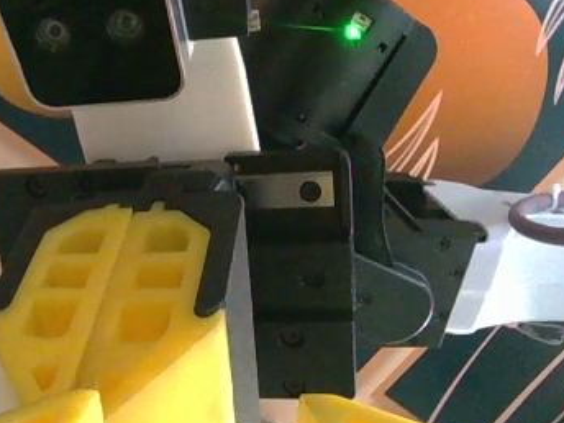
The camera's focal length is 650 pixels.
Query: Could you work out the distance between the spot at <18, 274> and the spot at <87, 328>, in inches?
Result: 1.0 in.
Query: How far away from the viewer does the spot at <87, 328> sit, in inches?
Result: 4.7 in.
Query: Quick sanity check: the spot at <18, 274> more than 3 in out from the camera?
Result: Yes.
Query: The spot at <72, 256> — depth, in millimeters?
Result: 136 mm.
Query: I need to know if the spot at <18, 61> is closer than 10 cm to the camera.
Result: No.
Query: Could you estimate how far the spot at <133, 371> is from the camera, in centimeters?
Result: 11.2 cm.
